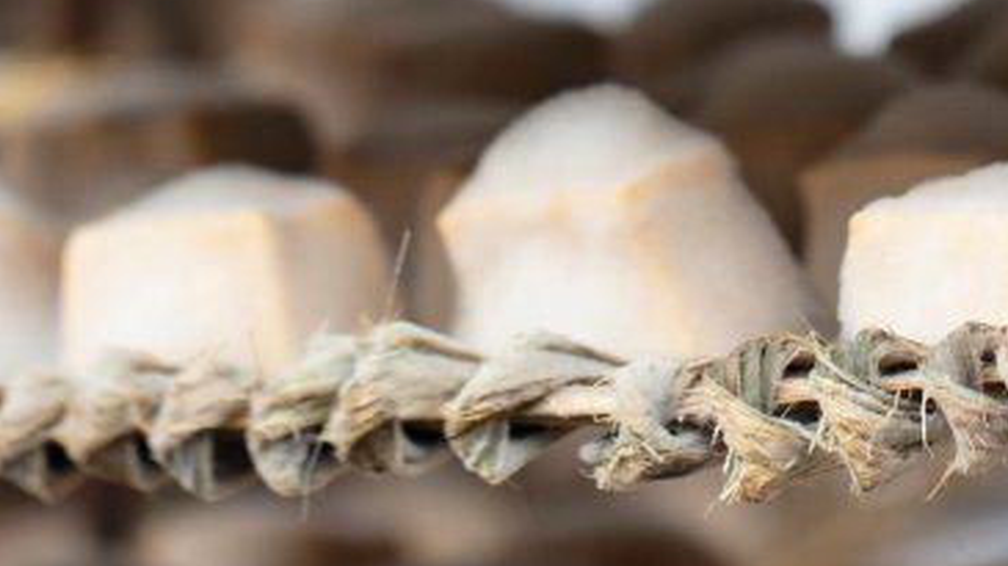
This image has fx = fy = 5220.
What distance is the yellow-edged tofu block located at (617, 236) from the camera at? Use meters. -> 0.582 meters
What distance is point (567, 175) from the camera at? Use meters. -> 0.588 meters
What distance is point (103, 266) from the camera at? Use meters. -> 0.607 meters
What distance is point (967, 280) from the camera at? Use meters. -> 0.545 meters
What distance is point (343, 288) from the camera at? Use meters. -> 0.610 meters
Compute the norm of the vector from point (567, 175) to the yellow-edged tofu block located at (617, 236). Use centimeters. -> 1.1 centimeters
